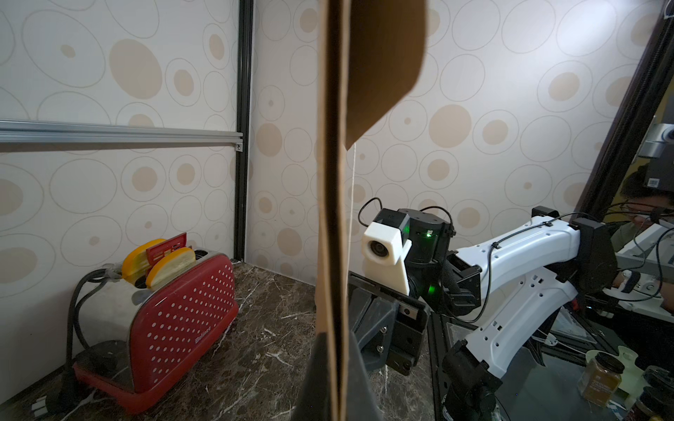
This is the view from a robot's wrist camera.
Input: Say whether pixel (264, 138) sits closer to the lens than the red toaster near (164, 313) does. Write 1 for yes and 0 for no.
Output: 0
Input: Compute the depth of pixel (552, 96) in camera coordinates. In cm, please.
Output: The depth is 56.6 centimetres.
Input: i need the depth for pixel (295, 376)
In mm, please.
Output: The camera is 508 millimetres from pixel (295, 376).
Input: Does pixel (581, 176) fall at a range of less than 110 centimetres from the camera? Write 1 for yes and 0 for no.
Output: 1
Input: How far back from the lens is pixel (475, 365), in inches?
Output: About 17.3 inches from the camera.
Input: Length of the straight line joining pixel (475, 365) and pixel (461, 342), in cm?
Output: The distance is about 4.3 centimetres.
